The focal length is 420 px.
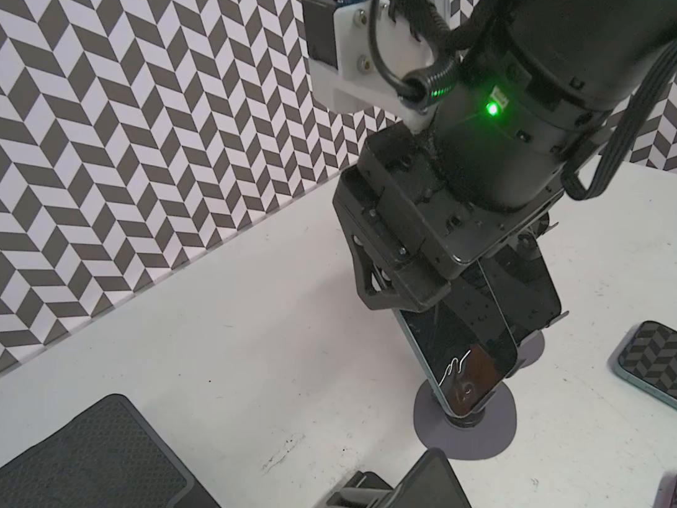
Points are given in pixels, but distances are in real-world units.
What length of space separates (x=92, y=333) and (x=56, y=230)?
10.3 cm

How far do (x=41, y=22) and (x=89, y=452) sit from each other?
368 millimetres

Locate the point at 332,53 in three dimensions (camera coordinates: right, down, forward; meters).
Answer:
(0.001, -0.088, 0.221)

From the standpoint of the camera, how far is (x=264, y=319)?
448 mm

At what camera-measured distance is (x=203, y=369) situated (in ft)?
1.34

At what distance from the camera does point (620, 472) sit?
9.92 inches

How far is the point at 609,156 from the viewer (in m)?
0.14

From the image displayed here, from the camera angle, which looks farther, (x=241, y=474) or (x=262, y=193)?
(x=262, y=193)

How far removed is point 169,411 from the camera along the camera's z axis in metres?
0.38

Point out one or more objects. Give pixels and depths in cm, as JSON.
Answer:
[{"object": "dark phone", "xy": [463, 354], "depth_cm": 26.9}]

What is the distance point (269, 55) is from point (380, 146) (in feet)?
1.51

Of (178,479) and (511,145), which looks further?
(178,479)

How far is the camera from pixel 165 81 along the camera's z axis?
0.52m

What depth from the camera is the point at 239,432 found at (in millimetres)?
343

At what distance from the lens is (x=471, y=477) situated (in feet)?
0.89

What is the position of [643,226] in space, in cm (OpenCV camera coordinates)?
(36.3, -3.3, 46.0)

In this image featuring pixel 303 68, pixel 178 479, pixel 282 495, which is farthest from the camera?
pixel 303 68

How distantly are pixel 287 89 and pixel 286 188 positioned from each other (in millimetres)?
124
